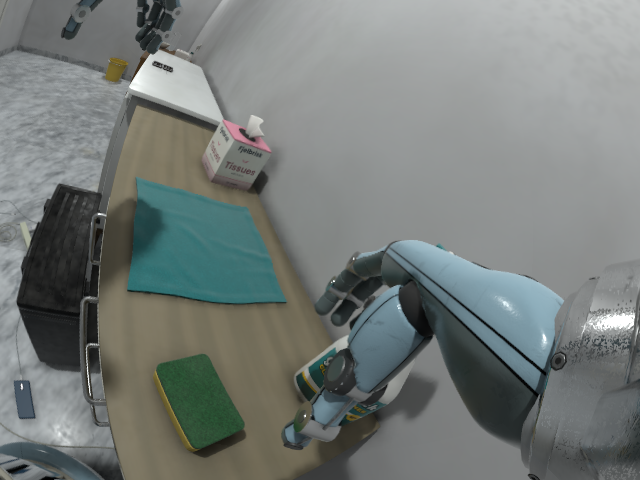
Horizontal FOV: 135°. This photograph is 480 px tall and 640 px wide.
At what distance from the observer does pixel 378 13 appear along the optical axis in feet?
1.667

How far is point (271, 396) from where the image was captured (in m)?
0.306

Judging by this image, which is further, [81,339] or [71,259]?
[71,259]

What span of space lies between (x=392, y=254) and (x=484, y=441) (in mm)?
351

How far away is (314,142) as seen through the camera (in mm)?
586

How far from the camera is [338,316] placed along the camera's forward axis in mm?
231

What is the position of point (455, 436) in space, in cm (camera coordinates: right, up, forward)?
(19.5, -28.3, 28.4)

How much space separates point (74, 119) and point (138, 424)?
2.532 metres

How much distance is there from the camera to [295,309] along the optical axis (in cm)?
46.8

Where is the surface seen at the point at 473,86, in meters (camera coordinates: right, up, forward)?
(0.250, 0.250, 0.343)

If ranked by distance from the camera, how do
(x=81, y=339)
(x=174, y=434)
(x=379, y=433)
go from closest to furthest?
(x=174, y=434) < (x=81, y=339) < (x=379, y=433)

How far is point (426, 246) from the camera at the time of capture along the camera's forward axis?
4.89 inches

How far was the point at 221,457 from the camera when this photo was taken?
20.6cm

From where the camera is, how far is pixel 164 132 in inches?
24.69

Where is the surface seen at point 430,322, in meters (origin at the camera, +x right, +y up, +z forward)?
(0.039, -0.029, 0.088)

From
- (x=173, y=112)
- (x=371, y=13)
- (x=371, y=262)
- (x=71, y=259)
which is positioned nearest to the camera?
(x=371, y=262)

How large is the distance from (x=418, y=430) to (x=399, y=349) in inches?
14.02

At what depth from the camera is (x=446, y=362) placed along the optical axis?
6.9cm

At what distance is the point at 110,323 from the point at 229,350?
0.157m

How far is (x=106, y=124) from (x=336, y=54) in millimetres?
2262

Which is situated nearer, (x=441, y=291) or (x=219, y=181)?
(x=441, y=291)

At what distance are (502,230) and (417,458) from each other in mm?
367

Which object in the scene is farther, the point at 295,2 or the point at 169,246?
the point at 295,2
